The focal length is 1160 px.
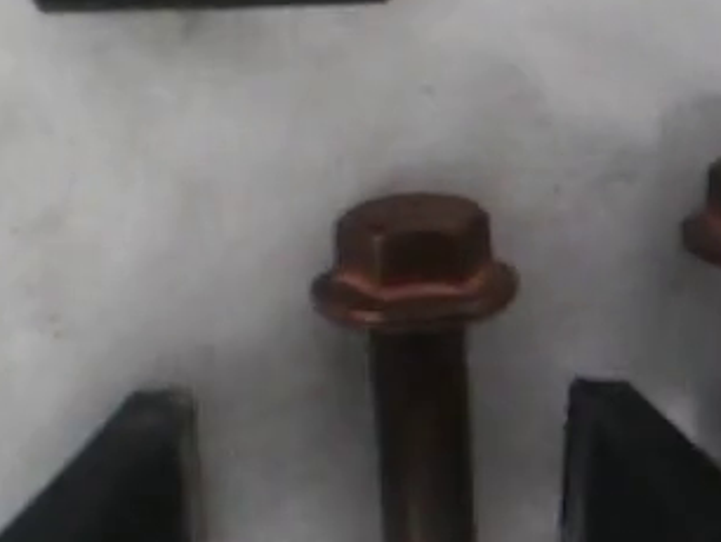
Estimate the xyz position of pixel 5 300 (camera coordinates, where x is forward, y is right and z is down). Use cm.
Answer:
(11.8, -3.5, 0.3)

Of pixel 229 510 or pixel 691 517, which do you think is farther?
pixel 229 510

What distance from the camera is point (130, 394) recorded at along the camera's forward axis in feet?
0.38

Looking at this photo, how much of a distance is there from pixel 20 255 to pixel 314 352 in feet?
0.10

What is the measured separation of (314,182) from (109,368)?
0.093ft

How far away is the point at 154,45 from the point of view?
11.6 centimetres

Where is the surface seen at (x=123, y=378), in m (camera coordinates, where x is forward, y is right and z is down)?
(0.122, -0.024, 0.011)

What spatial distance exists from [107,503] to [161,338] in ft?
0.10

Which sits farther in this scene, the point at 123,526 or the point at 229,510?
the point at 229,510

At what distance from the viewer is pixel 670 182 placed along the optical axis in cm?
12.8

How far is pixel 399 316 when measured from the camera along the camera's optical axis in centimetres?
11.1

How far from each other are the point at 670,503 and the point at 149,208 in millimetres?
58

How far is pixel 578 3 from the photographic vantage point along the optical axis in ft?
0.40

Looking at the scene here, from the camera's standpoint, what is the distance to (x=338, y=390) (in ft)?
0.41

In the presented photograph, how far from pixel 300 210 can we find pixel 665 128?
0.135 ft

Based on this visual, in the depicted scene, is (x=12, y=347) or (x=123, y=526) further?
(x=12, y=347)

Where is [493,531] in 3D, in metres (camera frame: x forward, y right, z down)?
(0.132, 0.015, 0.028)

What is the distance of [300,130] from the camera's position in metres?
0.12

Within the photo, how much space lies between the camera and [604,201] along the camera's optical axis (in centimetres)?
12.7

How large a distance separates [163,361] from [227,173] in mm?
21

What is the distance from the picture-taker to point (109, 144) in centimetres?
11.7
